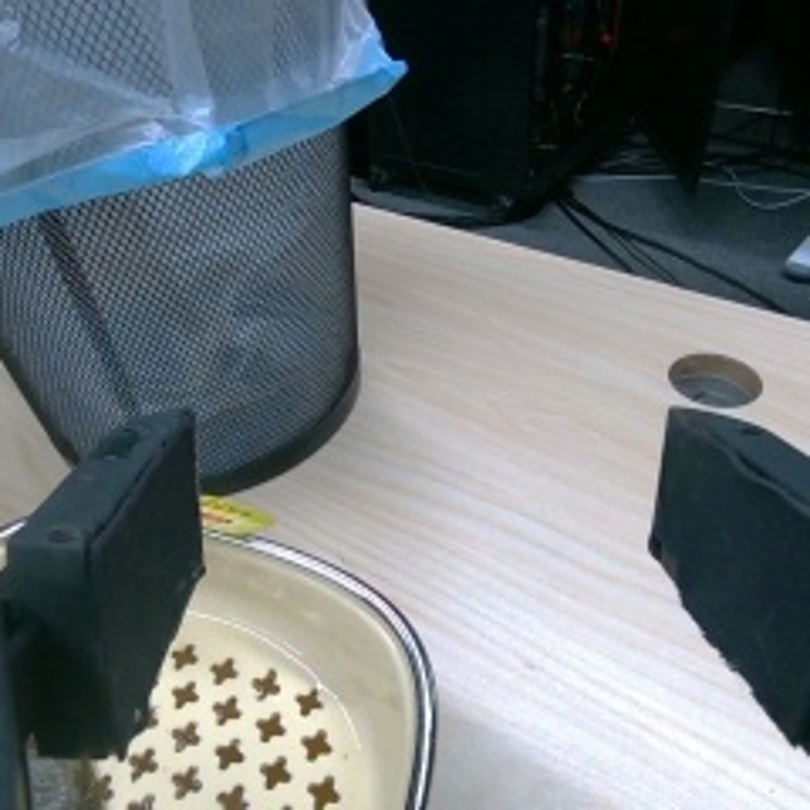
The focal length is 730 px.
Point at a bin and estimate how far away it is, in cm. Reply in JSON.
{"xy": [153, 318], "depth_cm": 30.9}
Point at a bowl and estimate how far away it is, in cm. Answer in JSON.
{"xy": [291, 707], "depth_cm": 18.4}
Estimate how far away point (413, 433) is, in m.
0.407
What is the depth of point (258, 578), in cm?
19.3
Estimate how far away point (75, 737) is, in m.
0.073
